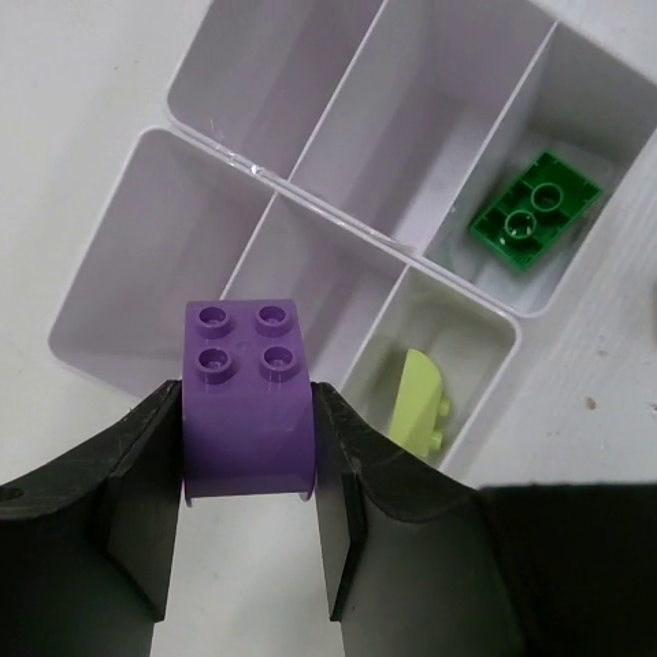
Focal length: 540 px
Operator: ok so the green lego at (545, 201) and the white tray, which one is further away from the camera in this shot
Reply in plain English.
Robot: It would be the green lego.
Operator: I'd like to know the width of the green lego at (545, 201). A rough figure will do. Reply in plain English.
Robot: About 3 cm across.
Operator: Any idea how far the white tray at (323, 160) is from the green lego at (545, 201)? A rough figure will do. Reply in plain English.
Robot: Approximately 12 cm.
